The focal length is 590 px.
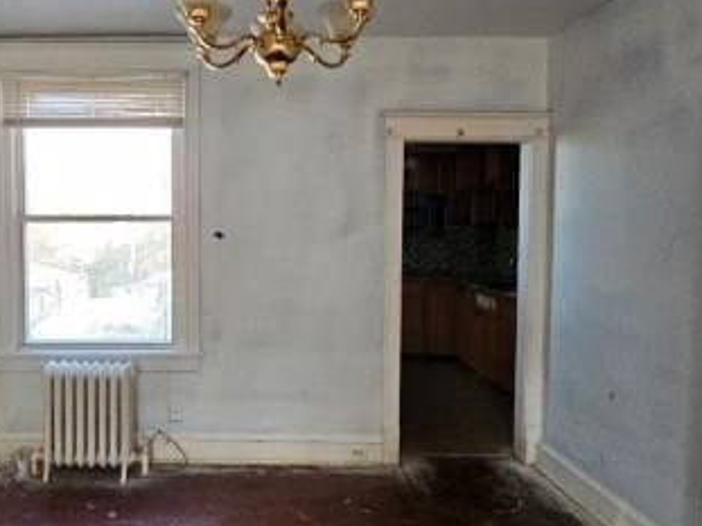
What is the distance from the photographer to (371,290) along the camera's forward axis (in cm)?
374

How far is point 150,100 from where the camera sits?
3.46 m

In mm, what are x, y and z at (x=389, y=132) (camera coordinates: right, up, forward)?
(193, 802, 3712)

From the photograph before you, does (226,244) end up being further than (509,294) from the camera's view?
No

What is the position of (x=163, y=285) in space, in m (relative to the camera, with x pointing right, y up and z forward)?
(-1.20, -0.14, 3.57)

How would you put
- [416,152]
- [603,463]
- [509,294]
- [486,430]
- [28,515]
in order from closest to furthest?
[28,515], [603,463], [486,430], [509,294], [416,152]

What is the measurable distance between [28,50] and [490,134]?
2.87 metres

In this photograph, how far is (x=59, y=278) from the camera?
347 cm

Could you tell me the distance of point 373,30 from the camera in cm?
353

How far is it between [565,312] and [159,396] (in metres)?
2.47

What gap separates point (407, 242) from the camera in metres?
7.32

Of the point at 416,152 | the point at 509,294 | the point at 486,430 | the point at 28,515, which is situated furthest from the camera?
the point at 416,152

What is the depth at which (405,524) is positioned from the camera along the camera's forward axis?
3.07 meters

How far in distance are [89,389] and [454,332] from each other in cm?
446

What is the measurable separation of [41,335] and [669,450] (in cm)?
338

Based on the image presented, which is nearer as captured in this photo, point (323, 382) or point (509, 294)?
point (323, 382)

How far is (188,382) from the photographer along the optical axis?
3.59 m

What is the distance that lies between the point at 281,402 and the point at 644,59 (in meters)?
2.62

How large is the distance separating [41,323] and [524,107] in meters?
3.31

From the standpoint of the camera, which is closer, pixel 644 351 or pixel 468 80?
pixel 644 351

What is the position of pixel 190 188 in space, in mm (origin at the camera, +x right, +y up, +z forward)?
(-1007, 460, 3504)

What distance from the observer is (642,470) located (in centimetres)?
300

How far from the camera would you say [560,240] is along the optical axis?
3.77 meters
